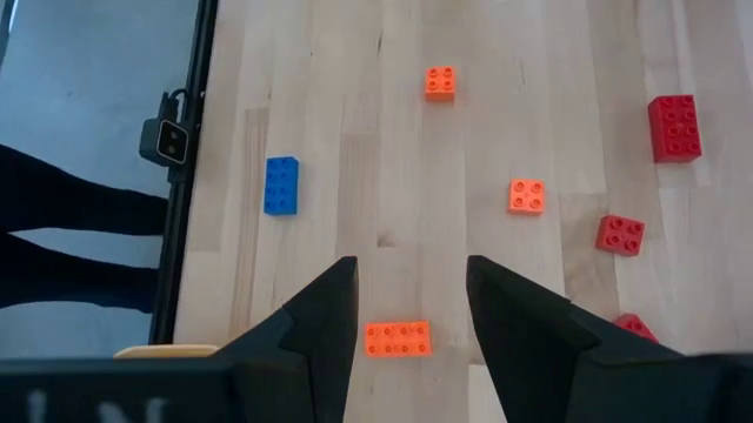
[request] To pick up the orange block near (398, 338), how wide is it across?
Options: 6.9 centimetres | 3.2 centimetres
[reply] 3.2 centimetres
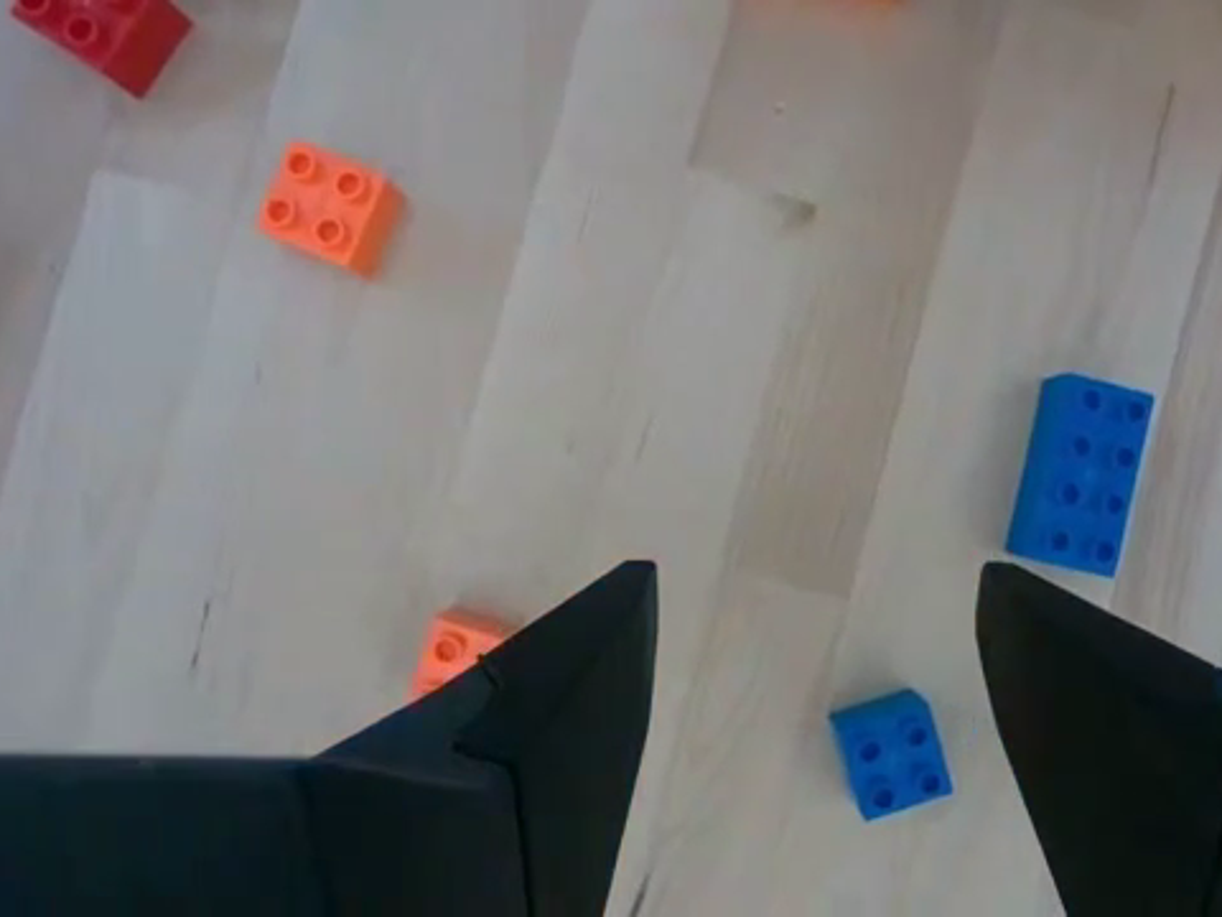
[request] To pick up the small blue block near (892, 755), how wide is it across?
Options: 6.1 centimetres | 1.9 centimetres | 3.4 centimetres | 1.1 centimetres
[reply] 3.4 centimetres
